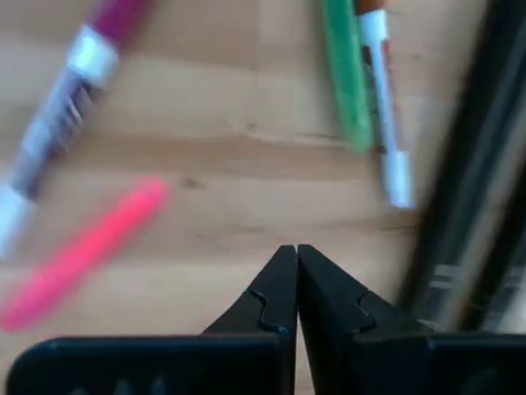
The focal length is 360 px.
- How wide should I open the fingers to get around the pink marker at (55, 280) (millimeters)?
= 14
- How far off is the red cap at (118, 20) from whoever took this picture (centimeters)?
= 11.8
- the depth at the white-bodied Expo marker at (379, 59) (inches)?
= 5.6
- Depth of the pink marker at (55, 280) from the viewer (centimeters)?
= 14.8
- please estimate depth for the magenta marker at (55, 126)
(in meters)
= 0.129
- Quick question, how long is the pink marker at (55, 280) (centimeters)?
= 9.7
